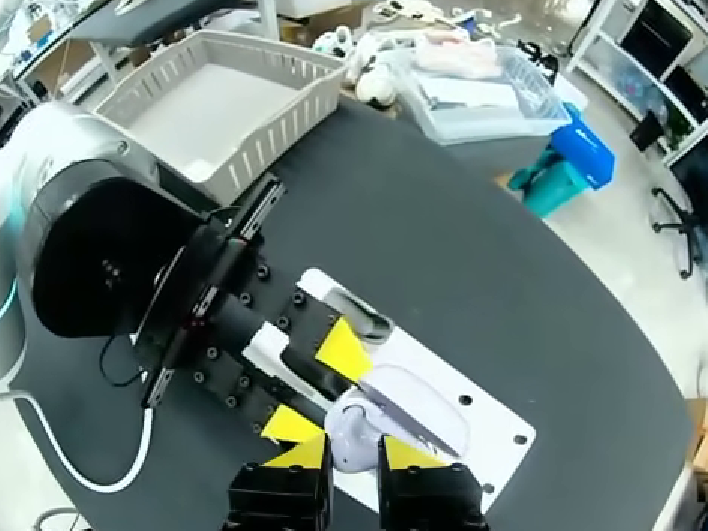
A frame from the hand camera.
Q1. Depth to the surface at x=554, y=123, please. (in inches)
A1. It's about 20.8 inches away.

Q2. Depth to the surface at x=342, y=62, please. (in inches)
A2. It's about 13.7 inches away.

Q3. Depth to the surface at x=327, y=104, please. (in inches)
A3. It's about 15.2 inches away.

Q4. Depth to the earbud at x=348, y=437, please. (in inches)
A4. It's about 4.0 inches away.

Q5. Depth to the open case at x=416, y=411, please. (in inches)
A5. It's about 3.8 inches away.

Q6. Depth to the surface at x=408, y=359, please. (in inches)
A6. It's about 11.3 inches away.

